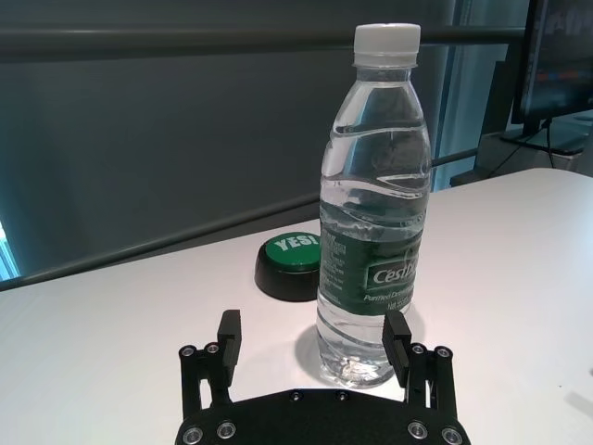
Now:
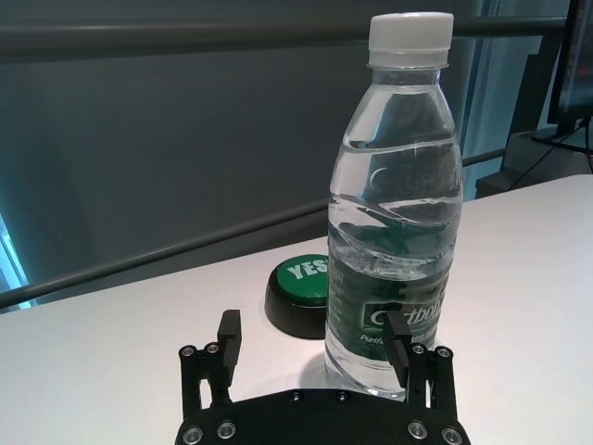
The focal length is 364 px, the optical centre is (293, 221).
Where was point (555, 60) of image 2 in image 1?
[520, 67]
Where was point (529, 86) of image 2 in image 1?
[497, 90]
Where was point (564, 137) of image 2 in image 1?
[529, 137]
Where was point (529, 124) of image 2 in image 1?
[498, 126]
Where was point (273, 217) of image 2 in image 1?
[259, 212]
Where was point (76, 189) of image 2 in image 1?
[66, 185]
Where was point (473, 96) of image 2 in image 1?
[446, 99]
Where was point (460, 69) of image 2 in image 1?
[434, 75]
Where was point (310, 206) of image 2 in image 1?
[298, 200]
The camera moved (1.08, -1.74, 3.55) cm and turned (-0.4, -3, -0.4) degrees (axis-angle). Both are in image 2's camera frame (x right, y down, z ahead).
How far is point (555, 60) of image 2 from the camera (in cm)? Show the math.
In image 1: (520, 67)
Lens distortion: small
Without the rotation = (520, 67) rotated by (0.4, 3, 0.4) degrees = (549, 60)
Shift in x = 549 - 555 = -6 px, too small to triangulate
Estimated depth ≈ 93.1 cm
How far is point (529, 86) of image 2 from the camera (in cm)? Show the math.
In image 1: (497, 90)
Lens distortion: small
Without the rotation = (497, 90) rotated by (0.4, 3, 0.4) degrees = (524, 84)
Shift in x = 524 - 529 = -5 px, too small to triangulate
Estimated depth ≈ 99.2 cm
